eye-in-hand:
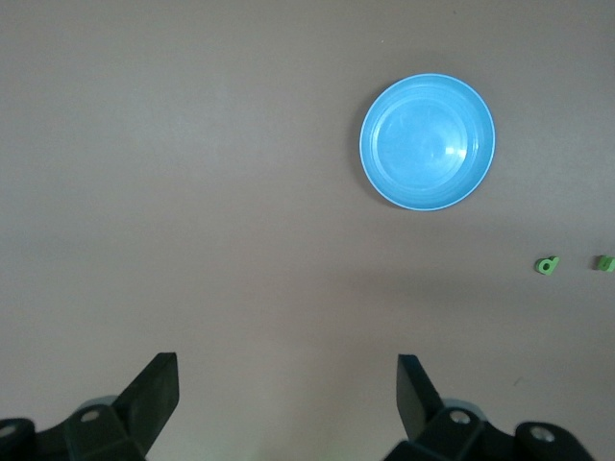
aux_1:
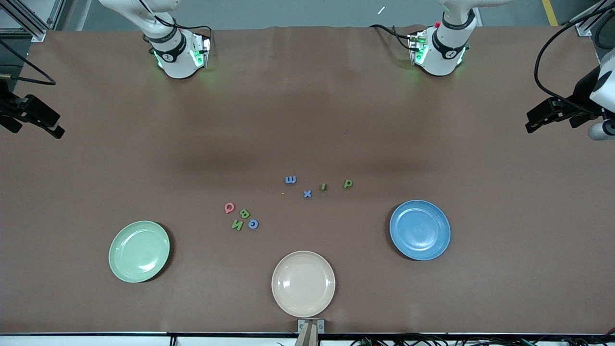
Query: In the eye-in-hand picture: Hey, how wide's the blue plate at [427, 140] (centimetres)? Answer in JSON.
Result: {"estimate_cm": 19.9}
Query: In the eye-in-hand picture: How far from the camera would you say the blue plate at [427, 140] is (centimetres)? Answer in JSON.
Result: {"estimate_cm": 56.8}
